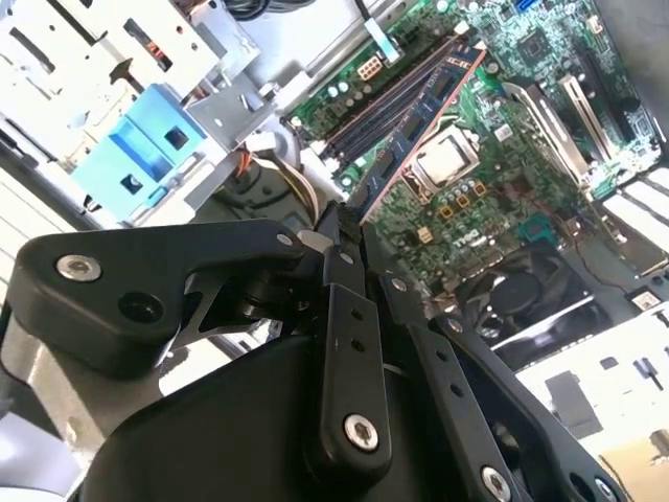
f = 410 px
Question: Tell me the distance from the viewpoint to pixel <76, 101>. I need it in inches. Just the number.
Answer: 9.1

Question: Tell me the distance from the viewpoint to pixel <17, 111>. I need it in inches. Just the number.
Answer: 9.4

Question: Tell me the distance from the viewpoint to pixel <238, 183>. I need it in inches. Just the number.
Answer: 16.3

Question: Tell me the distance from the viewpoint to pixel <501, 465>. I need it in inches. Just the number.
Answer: 2.7

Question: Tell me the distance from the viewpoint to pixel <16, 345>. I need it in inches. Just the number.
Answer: 2.7

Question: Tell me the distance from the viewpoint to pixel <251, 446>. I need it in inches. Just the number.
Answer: 2.4

